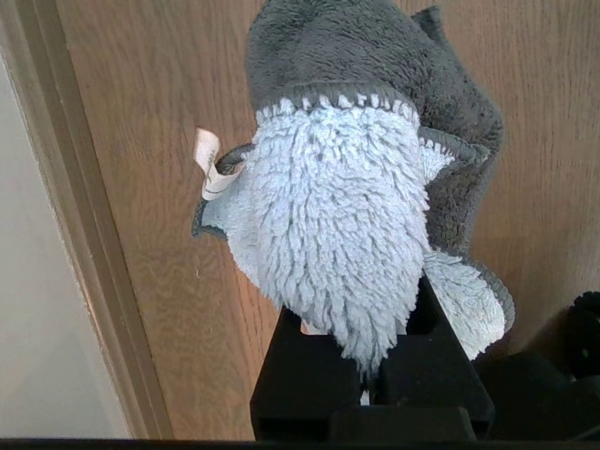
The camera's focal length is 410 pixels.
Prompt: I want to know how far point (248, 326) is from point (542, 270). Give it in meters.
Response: Around 0.385 meters.

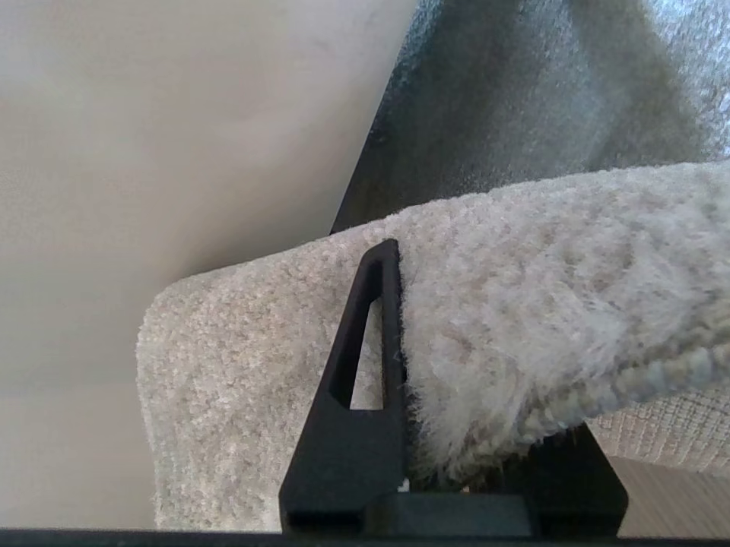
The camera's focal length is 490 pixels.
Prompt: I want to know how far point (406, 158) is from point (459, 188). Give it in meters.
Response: Around 0.078 meters.

